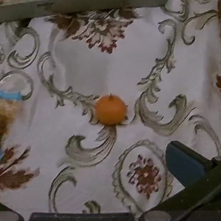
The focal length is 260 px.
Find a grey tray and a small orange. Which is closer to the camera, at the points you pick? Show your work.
Grey tray: pixel (58, 5), depth ~ 36.6 cm
Small orange: pixel (111, 109), depth ~ 29.6 cm
Comparison: 29.6 < 36.6
Closer: small orange
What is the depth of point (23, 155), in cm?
28.0
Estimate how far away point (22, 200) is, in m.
0.223
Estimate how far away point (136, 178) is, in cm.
22.3
